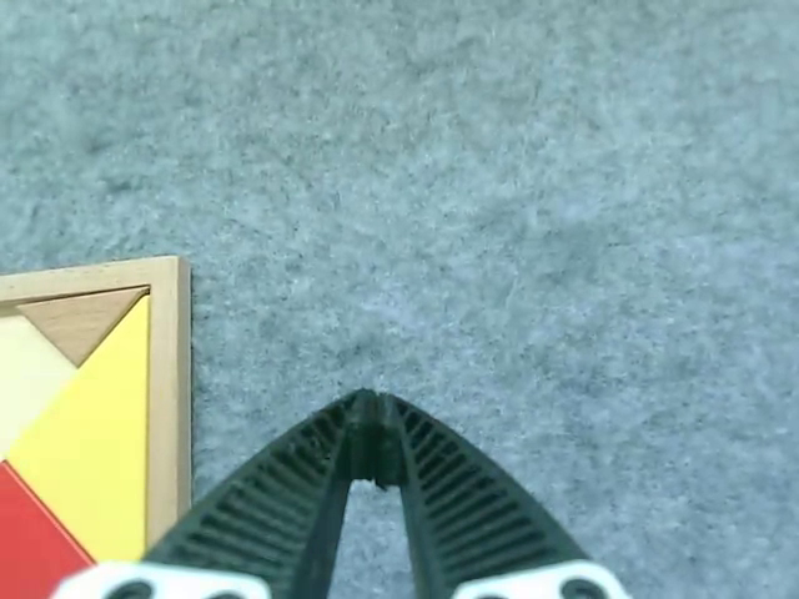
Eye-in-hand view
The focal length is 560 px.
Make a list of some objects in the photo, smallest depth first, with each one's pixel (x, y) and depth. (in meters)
1. red puzzle block: [36, 552], 0.172 m
2. yellow triangle block: [84, 457], 0.176 m
3. wooden puzzle tray: [95, 449], 0.176 m
4. brown triangle block: [76, 325], 0.186 m

